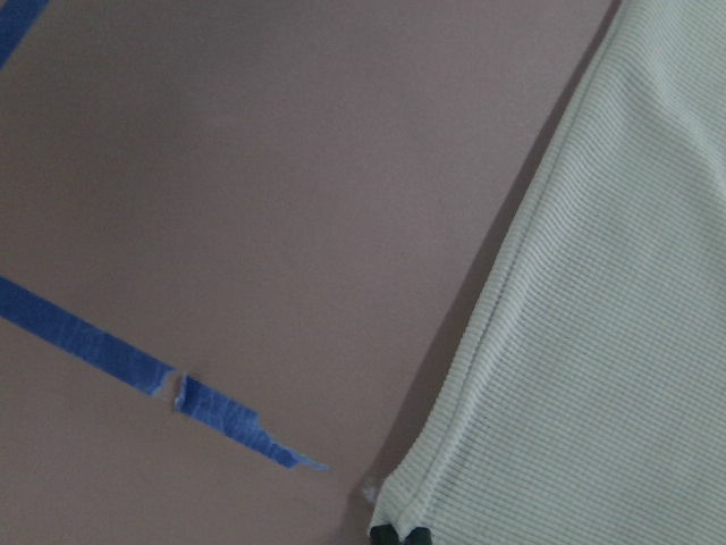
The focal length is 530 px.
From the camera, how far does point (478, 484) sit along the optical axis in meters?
0.169

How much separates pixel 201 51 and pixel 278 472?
0.132 m

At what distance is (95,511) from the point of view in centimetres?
15.1

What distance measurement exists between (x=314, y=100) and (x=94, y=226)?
0.077 metres

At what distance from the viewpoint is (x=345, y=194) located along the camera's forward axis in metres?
0.168

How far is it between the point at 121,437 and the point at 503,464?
118 millimetres

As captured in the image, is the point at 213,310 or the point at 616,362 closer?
the point at 213,310

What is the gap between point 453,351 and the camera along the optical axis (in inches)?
6.71

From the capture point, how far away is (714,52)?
0.632ft

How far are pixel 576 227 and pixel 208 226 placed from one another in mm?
123

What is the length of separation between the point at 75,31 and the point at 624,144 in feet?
0.602

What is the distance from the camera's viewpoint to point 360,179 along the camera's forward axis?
0.556 feet

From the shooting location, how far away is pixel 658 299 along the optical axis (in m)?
0.185

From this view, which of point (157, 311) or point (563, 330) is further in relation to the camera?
point (563, 330)

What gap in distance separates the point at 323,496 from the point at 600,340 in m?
0.106

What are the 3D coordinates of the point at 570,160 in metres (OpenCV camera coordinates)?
(0.071, -0.040, 0.182)

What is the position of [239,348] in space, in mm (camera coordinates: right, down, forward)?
(-38, 22, 160)

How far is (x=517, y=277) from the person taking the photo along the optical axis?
17.5cm

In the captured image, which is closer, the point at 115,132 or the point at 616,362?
the point at 115,132

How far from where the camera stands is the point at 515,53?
0.593 feet

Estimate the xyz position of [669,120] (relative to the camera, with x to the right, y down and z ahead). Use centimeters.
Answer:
(11.0, -5.6, 18.9)
